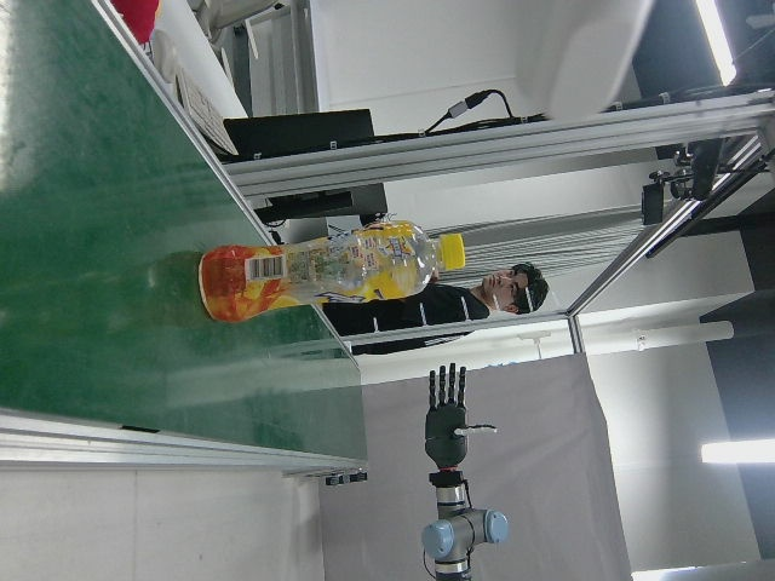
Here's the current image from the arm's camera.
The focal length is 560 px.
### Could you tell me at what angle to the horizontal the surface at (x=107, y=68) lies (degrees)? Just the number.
0

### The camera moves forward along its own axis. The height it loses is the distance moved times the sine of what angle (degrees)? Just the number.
2

